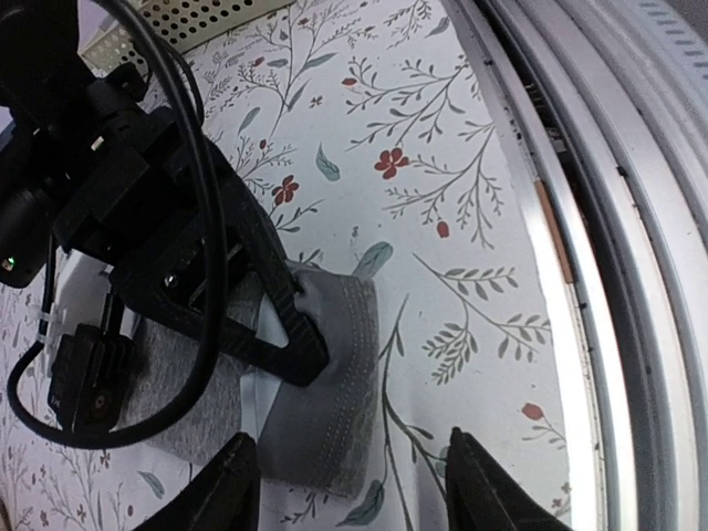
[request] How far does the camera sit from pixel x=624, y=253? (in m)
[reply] 0.14
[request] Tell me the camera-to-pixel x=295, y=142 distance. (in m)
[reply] 0.22
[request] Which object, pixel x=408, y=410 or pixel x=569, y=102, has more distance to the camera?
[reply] pixel x=569, y=102
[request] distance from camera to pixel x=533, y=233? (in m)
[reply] 0.15
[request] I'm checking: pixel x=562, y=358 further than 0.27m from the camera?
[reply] no
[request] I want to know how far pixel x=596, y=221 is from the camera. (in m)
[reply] 0.15
